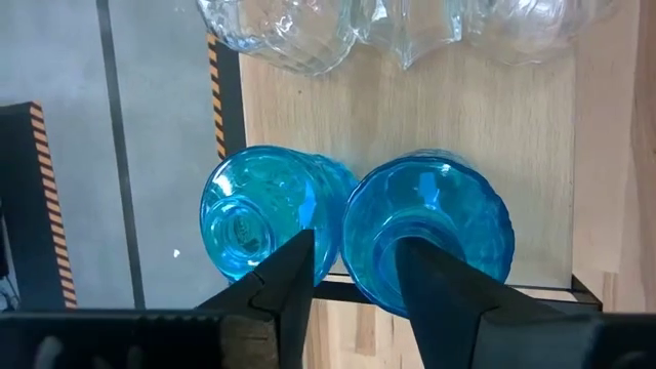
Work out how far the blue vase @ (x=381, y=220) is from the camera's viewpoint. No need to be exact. 4 in
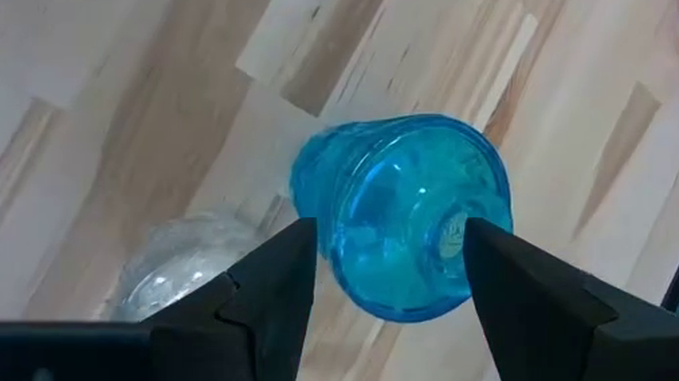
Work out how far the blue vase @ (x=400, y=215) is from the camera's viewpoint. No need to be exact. 5 in
